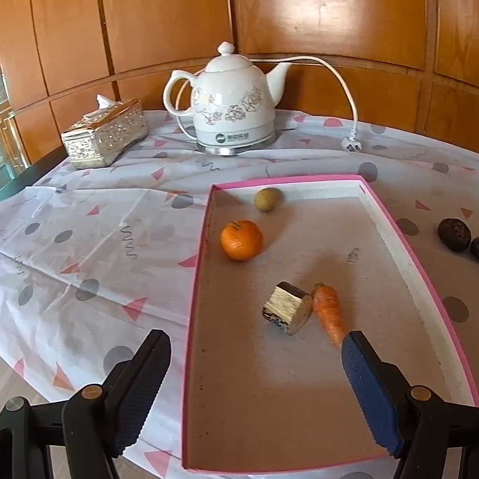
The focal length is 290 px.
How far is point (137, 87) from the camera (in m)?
0.62
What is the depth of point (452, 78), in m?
0.37
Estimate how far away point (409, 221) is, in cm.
31.5
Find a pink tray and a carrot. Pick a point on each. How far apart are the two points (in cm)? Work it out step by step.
Pink tray: at (382, 274), depth ≈ 25.3 cm
Carrot: at (328, 307), depth ≈ 21.1 cm
Gap across the image ≈ 6.9 cm
Depth gap = 25.3 − 21.1 = 4.2 cm
Total distance = √(gap across the image² + depth gap²) = √(6.9² + 4.2²) = 8.1 cm
